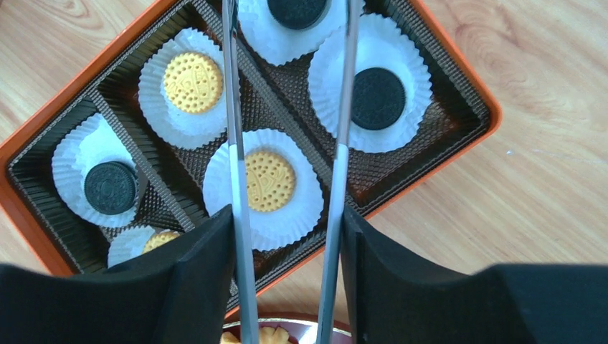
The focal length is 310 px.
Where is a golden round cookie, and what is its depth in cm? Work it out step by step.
Location: (193, 80)
Edge pixels: (193, 52), (193, 113)
Size in the image = 113 − 52 = 61 px
Physical size ≈ 4.7 cm
Distance from the camera = focal length × physical size ÷ size in the image = 310 × 4.7 ÷ 61 = 23.9 cm
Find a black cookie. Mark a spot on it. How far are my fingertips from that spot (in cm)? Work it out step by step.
Where the fingertips would meet: pixel (288, 210), depth ≈ 14.9 cm
Black cookie: pixel (378, 91), depth ≈ 22.8 cm
Ahead = object depth − fingertip depth = 22.8 − 14.9 = 7.9 cm
Right of the fingertips ≈ 6.3 cm
Down from the fingertips ≈ -7.8 cm
Distance = √(ahead² + right² + down²) = √(7.9² + 6.3² + (-7.8)²) = 12.8 cm
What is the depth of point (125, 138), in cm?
22.7
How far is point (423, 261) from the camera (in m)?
0.08
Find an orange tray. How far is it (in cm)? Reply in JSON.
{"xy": [381, 171], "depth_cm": 23.7}
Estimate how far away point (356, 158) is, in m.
0.24
